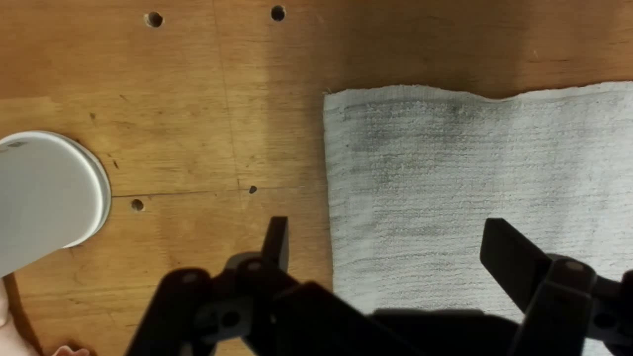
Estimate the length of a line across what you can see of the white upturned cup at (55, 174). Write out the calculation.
Actual size ≈ 8.1 cm
Edge pixels: (55, 133), (55, 250)
Size in pixels = 250 - 133 = 117 px
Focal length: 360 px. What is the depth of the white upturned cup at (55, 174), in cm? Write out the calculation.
Depth = focal length * actual size / size in pixels = 360 * 8.1 / 117 = 24.9 cm
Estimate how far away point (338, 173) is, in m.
0.26
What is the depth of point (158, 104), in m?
0.25
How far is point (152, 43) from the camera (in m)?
0.24
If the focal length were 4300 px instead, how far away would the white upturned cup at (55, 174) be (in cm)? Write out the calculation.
Depth = focal length * actual size / size in pixels = 4300 * 8.1 / 117 = 297.7 cm
